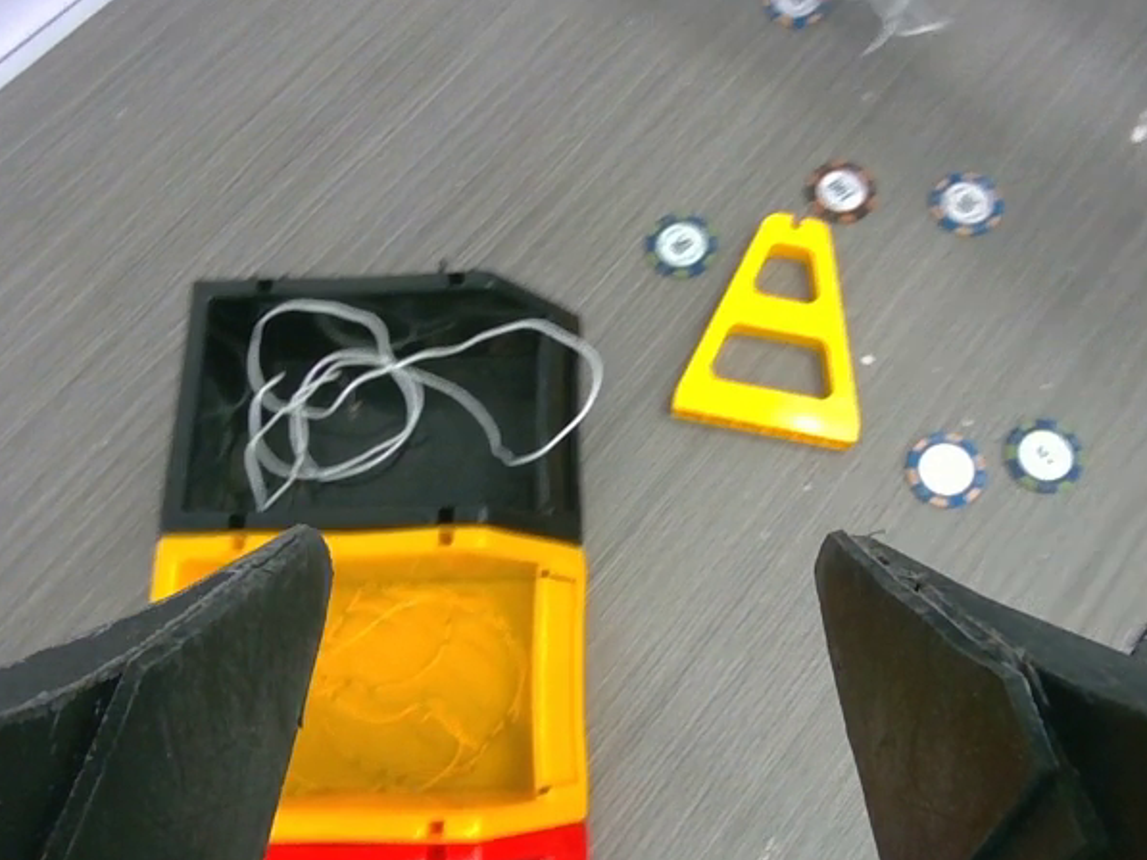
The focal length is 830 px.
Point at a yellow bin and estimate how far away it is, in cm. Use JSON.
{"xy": [440, 741], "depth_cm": 39.3}
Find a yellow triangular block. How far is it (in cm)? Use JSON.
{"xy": [729, 404], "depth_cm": 43.2}
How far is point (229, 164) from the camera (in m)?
0.493
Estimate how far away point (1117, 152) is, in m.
0.491
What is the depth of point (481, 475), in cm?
43.4
